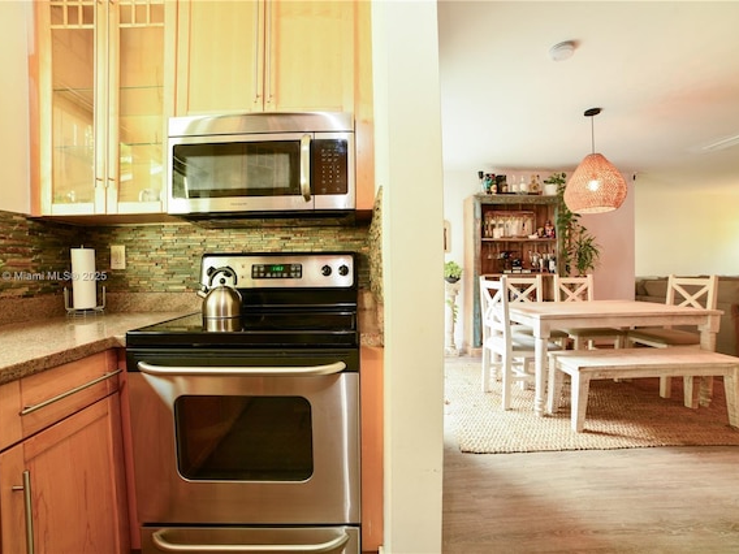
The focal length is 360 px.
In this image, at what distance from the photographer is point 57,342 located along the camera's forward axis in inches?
37.8

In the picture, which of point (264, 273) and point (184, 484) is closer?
point (184, 484)

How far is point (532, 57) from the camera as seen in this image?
2333mm

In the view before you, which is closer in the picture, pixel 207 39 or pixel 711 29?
pixel 207 39

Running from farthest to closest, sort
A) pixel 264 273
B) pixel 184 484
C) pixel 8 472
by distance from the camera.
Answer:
pixel 264 273 > pixel 184 484 > pixel 8 472

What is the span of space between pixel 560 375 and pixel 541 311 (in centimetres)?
45

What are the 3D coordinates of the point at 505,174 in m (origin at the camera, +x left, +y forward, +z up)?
(-1.77, 4.78, 1.34)

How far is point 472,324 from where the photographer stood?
4.40 m

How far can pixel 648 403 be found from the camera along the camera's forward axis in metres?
2.77

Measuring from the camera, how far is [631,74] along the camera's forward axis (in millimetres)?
2557

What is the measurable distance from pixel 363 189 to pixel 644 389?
10.4 feet

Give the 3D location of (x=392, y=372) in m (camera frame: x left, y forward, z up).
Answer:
(-0.05, 0.85, -0.23)

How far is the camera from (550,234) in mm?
4482

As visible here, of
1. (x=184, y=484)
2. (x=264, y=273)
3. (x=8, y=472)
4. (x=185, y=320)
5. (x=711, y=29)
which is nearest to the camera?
(x=8, y=472)

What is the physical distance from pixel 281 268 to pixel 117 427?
802 mm

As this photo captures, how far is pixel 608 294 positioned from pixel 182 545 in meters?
5.54

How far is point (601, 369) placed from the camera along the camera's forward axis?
7.15ft

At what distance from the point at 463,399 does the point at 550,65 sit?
2449 mm

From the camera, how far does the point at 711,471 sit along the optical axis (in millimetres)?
1878

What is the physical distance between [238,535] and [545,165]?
498 centimetres

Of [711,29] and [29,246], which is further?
[711,29]

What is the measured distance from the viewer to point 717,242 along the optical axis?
668 cm

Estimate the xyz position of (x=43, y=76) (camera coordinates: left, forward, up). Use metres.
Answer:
(1.30, 1.38, 0.80)
